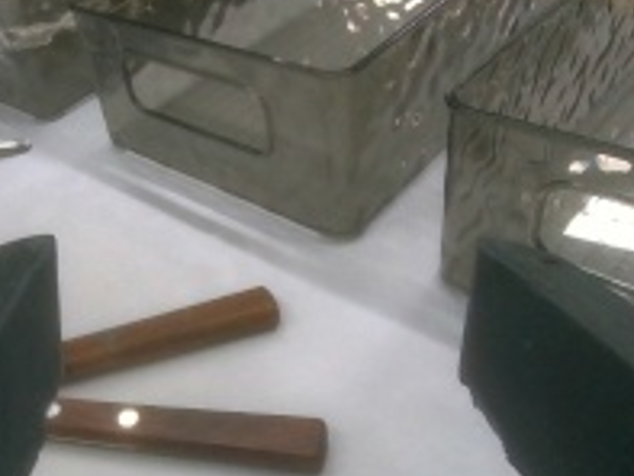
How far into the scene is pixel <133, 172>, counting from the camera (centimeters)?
33.4 centimeters, roughly.
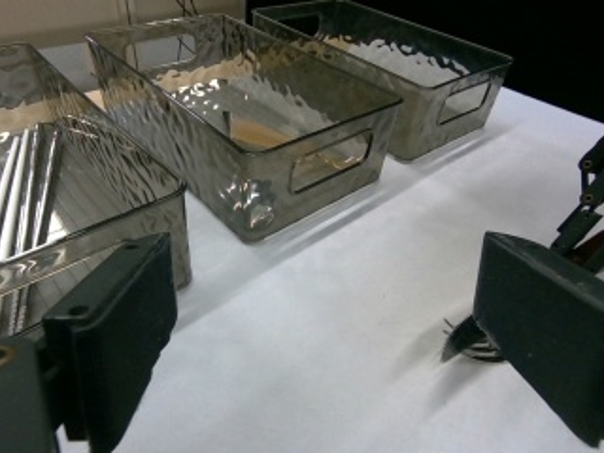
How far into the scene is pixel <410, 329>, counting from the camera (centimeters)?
25.5 centimeters, roughly.
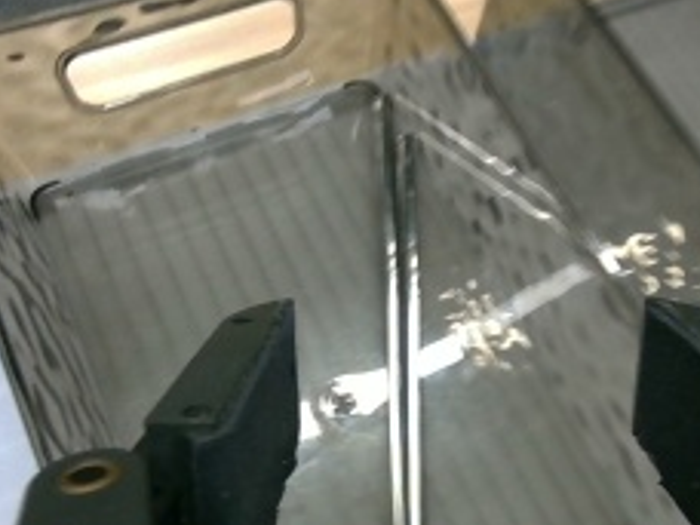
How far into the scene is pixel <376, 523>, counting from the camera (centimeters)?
21.9 centimeters, roughly.
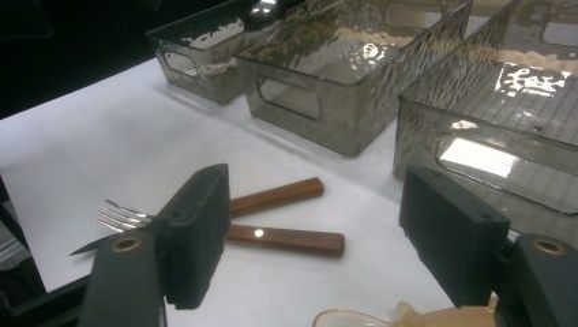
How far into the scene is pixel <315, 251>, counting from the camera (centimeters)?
20.4 centimeters, roughly.
